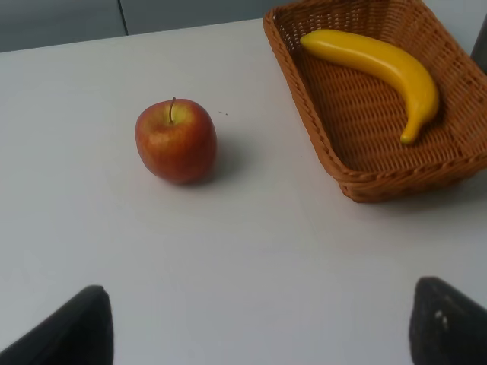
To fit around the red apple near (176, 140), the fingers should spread 7 cm.
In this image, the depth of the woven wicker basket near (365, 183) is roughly 38 cm.
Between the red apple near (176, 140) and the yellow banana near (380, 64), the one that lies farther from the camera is the yellow banana.
